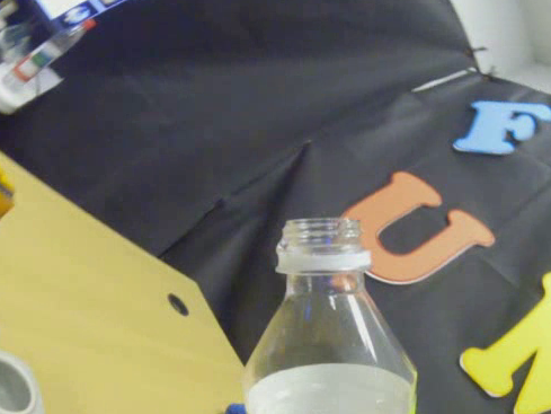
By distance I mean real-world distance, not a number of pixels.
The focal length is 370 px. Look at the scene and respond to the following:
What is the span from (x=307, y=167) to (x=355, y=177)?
181 mm

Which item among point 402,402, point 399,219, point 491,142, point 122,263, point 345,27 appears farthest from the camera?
point 345,27

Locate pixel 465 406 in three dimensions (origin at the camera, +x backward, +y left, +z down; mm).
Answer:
(-458, -318, 372)

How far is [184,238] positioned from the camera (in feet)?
3.861

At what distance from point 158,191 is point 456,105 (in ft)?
3.556

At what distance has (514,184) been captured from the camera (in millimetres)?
804

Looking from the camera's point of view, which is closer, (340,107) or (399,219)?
(399,219)

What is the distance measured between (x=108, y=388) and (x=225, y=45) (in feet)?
3.538

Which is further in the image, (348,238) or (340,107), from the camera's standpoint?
(340,107)

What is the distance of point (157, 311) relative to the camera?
0.670 metres

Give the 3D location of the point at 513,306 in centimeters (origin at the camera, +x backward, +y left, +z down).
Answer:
(-56.3, -45.8, 19.8)

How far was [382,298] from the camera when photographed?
0.698m

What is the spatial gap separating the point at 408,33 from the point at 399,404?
1.532m

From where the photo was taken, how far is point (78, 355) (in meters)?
0.404

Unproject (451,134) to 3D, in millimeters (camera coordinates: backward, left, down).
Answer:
(-1060, -545, -293)

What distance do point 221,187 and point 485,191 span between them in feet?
2.594

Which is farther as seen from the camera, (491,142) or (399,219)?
(491,142)

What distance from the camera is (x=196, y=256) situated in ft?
3.551

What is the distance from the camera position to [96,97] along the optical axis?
1017mm

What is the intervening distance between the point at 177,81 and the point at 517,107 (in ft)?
3.735

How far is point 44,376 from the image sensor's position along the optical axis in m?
0.328

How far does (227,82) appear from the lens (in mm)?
1062

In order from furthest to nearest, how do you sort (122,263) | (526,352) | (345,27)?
1. (345,27)
2. (122,263)
3. (526,352)
